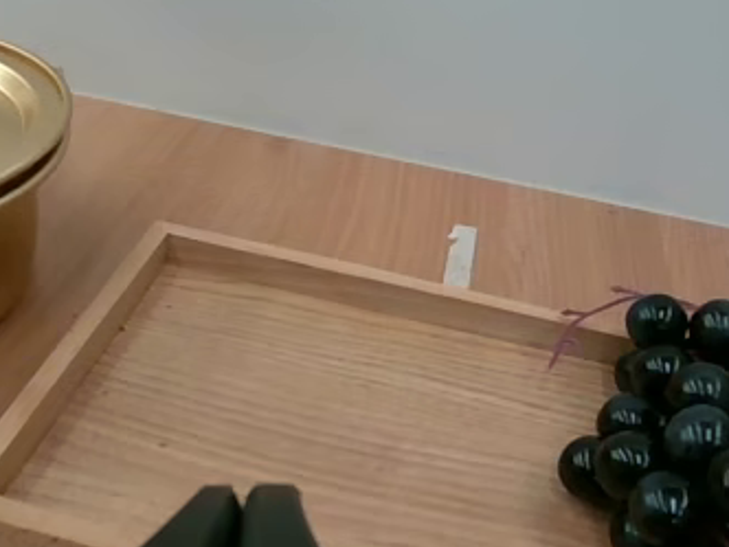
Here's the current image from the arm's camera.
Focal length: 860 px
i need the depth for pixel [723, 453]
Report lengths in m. 0.23
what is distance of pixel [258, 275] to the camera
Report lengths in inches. 14
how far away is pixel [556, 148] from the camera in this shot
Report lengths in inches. 19
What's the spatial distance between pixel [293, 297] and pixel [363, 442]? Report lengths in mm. 82
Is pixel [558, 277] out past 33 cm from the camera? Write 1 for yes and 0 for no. 1
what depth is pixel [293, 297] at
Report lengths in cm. 35
